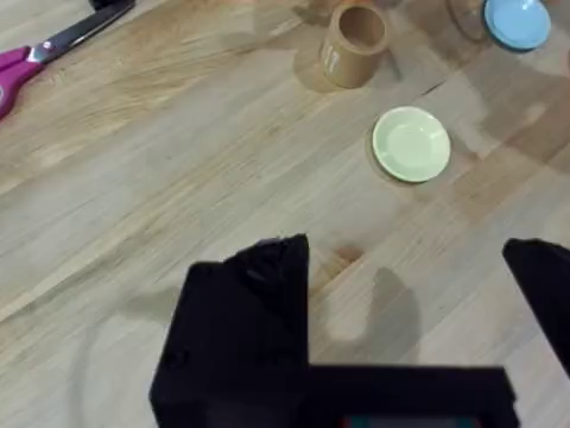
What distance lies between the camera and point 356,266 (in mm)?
393

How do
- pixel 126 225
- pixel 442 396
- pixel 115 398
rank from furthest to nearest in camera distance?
pixel 126 225 → pixel 115 398 → pixel 442 396

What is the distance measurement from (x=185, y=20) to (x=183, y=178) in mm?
166

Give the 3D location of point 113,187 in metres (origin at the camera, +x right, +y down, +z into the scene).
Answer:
(-0.150, -0.023, 0.389)

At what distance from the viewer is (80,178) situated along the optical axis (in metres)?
0.39

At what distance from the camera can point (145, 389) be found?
1.145ft

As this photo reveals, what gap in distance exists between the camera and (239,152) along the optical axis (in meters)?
0.41

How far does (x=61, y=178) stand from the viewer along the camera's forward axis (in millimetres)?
386

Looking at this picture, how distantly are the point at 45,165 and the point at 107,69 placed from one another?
0.11 meters

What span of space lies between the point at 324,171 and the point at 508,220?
192mm

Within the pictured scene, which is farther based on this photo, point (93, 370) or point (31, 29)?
point (31, 29)

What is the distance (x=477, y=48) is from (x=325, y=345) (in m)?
0.36

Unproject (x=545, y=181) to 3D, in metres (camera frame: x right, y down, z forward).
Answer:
(0.272, -0.034, 0.436)

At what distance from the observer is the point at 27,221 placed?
0.37 meters

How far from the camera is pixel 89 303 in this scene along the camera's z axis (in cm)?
36.2

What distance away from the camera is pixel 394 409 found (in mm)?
97

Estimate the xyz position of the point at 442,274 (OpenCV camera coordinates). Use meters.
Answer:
(0.149, 0.057, 0.399)

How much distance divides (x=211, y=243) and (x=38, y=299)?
0.14 meters

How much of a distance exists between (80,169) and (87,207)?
0.117ft

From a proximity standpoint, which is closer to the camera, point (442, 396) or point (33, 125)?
point (442, 396)

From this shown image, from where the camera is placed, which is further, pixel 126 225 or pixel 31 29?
pixel 31 29

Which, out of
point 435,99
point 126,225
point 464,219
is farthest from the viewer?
point 435,99

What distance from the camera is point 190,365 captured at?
0.12 m
